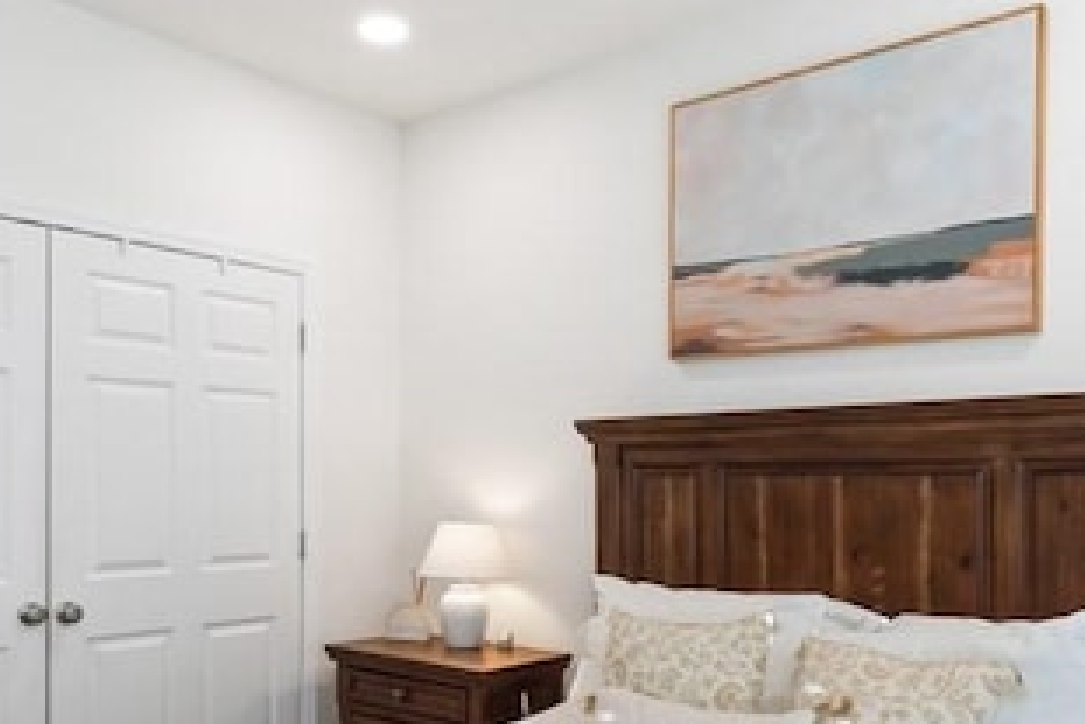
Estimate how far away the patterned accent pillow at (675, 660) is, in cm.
251.8
